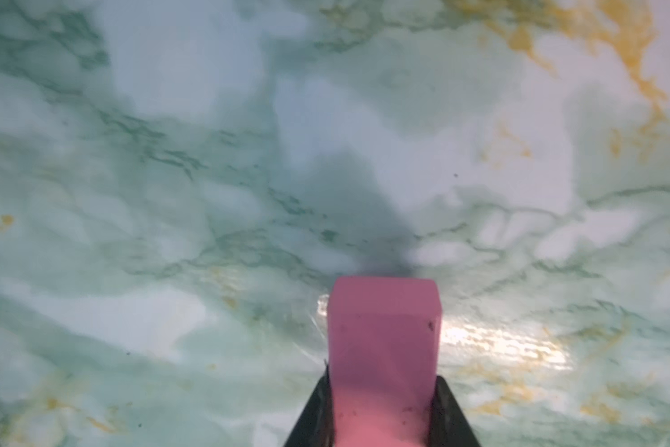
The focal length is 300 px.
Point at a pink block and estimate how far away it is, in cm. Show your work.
Position in the image: (384, 313)
Opposite edges: (329, 374), (435, 380)
Span in pixels = √((435 - 329)² + (380 - 374)²) = 106 px
Actual span ≈ 2.8 cm
Depth = focal length · actual span / span in pixels = 300 · 2.8 / 106 = 7.9 cm
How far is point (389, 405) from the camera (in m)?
0.081
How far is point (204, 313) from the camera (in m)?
0.098
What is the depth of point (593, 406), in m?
0.112
